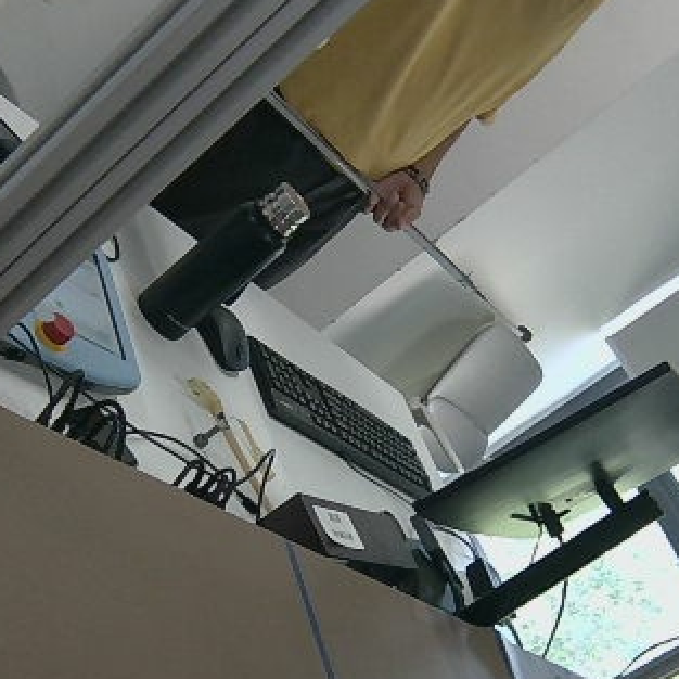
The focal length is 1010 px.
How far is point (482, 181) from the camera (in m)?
2.374
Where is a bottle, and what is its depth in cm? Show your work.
Position in the image: (213, 274)
Edges: (152, 326), (301, 196)
Size in the image = sqrt((301 - 152)**2 + (326 - 196)**2) = 198 px
Actual size ~ 23.2 cm
Depth = focal length * actual size / size in the image = 1010 * 23.2 / 198 = 118.3 cm
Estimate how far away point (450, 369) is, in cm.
258.1
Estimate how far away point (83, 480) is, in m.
0.705
